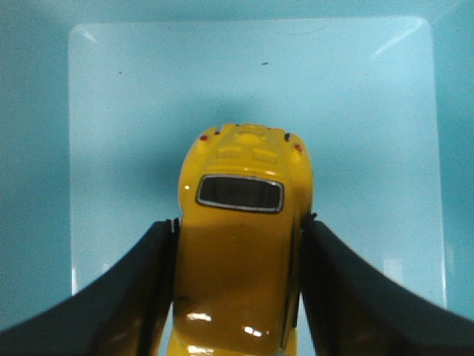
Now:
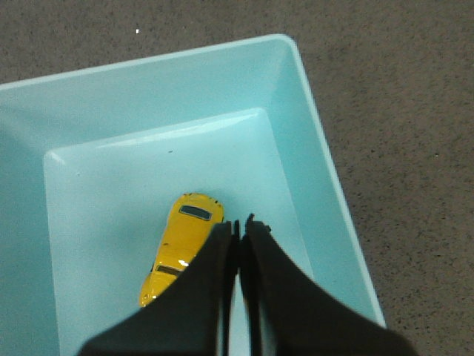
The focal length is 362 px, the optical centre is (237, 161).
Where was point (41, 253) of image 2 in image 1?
[56, 184]
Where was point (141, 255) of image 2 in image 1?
hidden
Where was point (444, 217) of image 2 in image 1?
out of view
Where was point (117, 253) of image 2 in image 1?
[164, 202]
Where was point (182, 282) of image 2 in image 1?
on the gripper
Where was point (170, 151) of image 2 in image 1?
[263, 63]
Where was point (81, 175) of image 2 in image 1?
[125, 74]
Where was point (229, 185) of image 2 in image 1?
[344, 136]
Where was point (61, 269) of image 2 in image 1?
[83, 208]
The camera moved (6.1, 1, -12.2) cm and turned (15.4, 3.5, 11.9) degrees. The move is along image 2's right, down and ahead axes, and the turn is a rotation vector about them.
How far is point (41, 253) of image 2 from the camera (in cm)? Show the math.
Same point in image 1: (56, 184)
Lens distortion: small
Corrected for the turn = (56, 184) rotated by (-15.4, -3.5, -11.9) degrees = (34, 332)
Disparity in y = 332 − 253 = 79 px
Pixels from centre = 332 − 161 = 171 px
Depth = (focal length × move down − pixels from centre × move ahead) ÷ disparity = (362 × 1 − 171 × (-12.2)) ÷ 79 = (362 − (-2086.2)) ÷ 79 = 2448.2 ÷ 79 = 31.0 cm
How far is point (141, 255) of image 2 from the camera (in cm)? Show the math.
Same point in image 1: hidden, so can't triangulate
Depth by eye ≈ 32.2 cm
